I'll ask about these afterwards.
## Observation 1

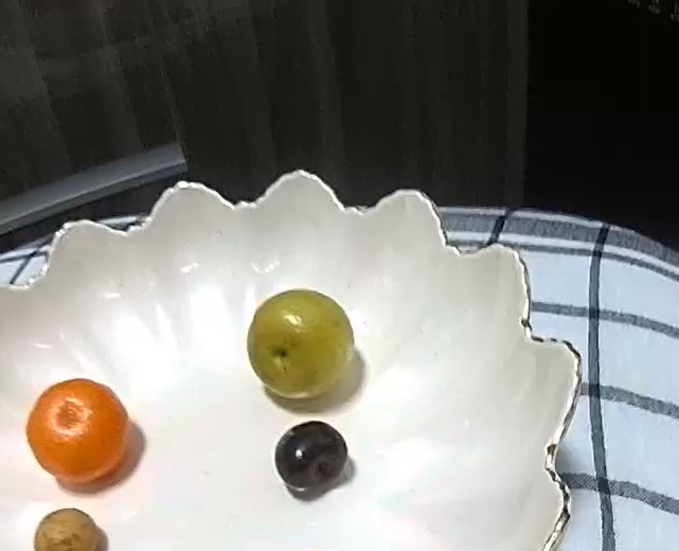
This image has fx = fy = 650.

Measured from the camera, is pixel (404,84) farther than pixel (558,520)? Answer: yes
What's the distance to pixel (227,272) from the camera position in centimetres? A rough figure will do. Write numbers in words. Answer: thirty-three centimetres
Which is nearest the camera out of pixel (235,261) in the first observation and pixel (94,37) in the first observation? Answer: pixel (235,261) in the first observation
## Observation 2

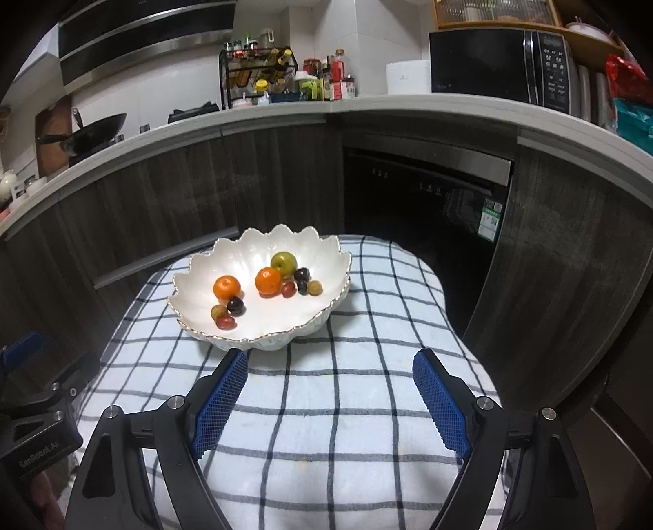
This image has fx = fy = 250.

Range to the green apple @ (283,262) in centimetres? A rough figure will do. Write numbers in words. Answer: forty-one centimetres
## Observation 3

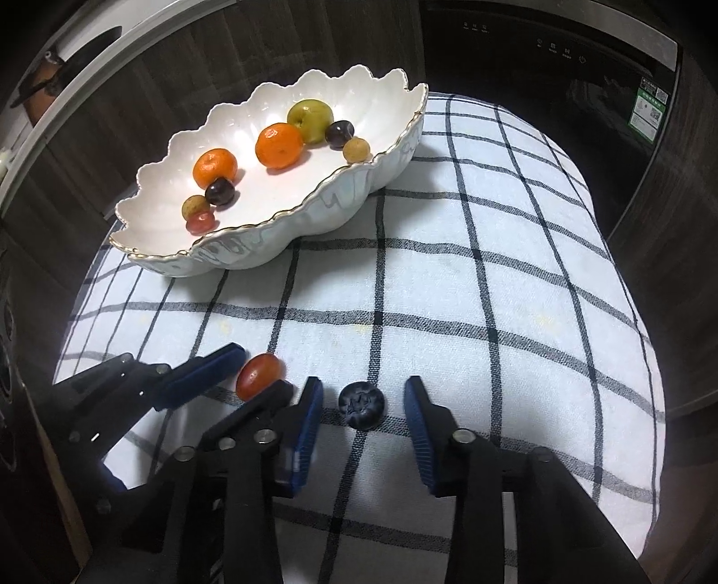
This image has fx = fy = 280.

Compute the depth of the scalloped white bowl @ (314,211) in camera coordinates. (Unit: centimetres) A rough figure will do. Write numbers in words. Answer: twelve centimetres
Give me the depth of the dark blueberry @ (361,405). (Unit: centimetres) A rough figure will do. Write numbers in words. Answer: eleven centimetres
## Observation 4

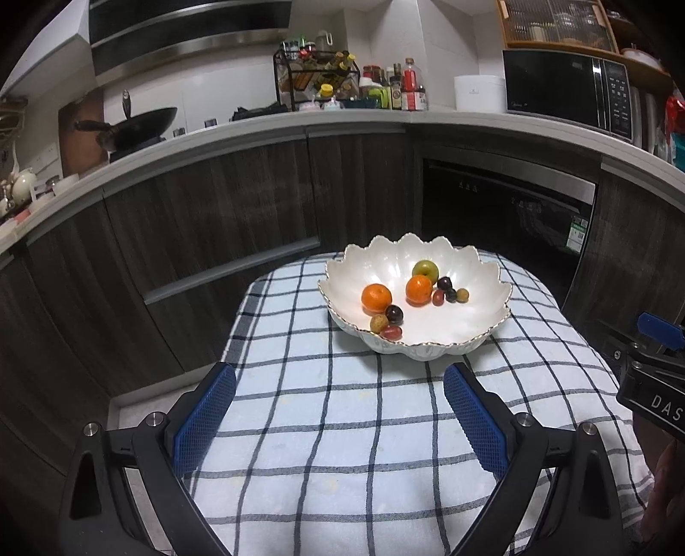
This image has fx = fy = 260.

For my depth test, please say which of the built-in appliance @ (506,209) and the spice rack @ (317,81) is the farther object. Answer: the spice rack
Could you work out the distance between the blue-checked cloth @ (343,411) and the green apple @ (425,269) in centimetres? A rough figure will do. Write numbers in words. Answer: twenty-six centimetres
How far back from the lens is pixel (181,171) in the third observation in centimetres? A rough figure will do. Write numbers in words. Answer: twenty-three centimetres
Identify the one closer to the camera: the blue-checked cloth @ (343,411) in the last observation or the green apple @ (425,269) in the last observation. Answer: the blue-checked cloth
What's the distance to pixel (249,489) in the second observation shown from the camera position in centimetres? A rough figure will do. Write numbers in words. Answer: seventeen centimetres
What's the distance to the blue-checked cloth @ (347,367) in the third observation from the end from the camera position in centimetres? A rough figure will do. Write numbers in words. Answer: twenty-nine centimetres
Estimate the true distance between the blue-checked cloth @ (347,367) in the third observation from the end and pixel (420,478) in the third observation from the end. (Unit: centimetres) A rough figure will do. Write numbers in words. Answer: sixteen centimetres
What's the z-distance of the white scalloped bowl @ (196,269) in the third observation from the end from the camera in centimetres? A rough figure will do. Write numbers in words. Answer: forty centimetres
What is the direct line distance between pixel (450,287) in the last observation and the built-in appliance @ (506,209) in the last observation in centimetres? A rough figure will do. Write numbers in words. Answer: thirty-nine centimetres
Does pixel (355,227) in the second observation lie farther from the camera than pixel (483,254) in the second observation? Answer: yes
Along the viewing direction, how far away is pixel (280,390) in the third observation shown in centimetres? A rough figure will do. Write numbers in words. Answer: twelve centimetres
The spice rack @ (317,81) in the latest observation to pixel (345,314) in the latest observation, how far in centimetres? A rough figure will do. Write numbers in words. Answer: one hundred nine centimetres
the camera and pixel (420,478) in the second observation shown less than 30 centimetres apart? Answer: yes
